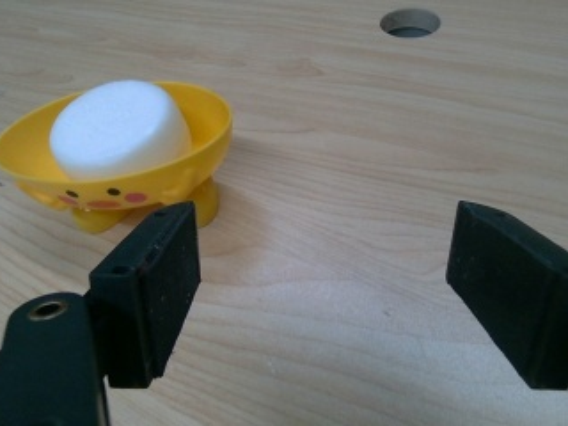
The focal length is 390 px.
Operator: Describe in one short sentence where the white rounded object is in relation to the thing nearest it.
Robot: The white rounded object is in the yellow dish.
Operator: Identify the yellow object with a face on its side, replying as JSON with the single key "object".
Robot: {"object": "dish"}
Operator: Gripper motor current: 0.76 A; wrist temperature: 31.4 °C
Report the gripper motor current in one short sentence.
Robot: The gripper motor current is 0.76 A.
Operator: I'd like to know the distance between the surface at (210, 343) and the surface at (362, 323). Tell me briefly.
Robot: Around 7.1 cm, point to point.
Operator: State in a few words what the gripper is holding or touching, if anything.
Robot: Nothing; the jaws are empty.
